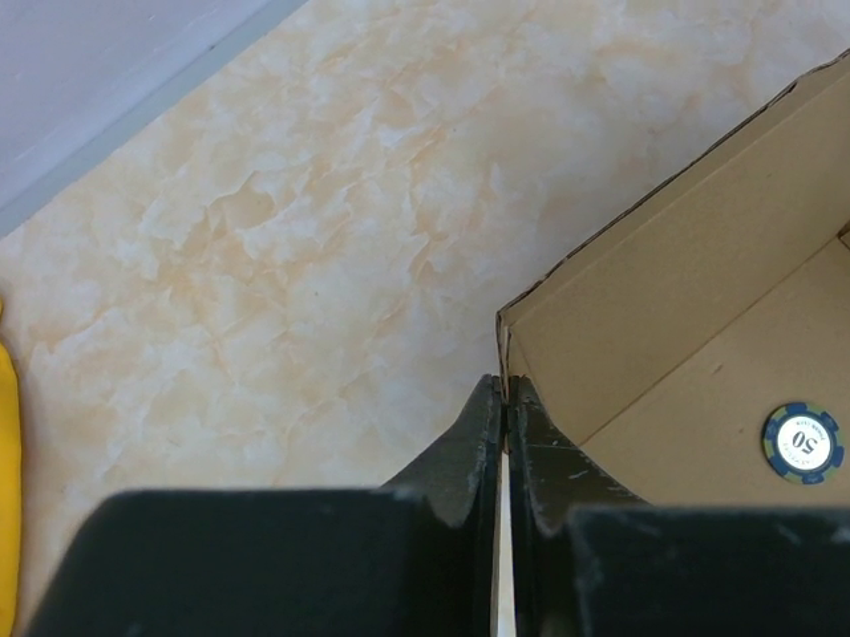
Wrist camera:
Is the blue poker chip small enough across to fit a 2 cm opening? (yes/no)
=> no
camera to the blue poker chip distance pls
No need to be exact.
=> 28 cm
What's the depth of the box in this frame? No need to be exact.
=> 29 cm
